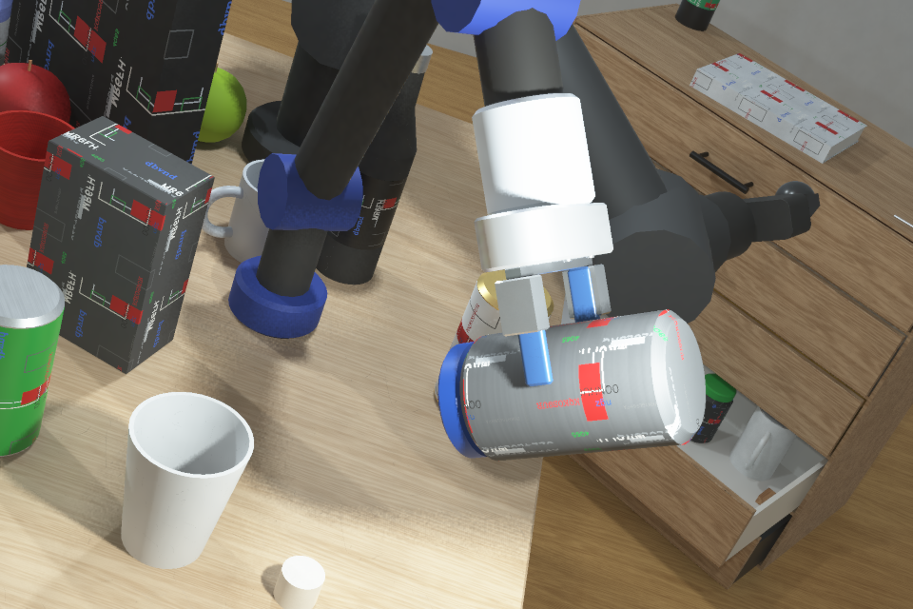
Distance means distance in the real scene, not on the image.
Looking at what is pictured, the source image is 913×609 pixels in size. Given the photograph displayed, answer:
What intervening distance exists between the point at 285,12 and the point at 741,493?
6.073 ft

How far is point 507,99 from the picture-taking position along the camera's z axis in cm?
75.0

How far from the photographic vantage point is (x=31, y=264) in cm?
100.7

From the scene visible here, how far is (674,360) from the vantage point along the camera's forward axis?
0.726 meters

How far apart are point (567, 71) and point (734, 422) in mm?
1194

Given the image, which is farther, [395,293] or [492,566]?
[395,293]

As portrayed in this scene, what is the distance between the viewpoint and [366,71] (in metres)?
0.950

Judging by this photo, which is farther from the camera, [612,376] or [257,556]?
[257,556]

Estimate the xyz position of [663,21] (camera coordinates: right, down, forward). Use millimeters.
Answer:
(355, -486, 2256)

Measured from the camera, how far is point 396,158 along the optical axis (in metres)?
1.143

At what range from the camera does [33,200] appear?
110.2cm

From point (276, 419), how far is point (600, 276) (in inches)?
13.28

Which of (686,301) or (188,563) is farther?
(686,301)

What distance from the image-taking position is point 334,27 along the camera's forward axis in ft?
4.041

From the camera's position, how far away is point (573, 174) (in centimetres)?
74.6

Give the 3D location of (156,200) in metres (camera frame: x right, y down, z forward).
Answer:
(-0.213, -0.074, 0.933)

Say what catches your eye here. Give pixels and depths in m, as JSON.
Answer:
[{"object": "jar", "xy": [586, 395], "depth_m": 0.727}, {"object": "box", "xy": [118, 238], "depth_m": 0.961}]

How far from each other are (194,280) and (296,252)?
116 millimetres
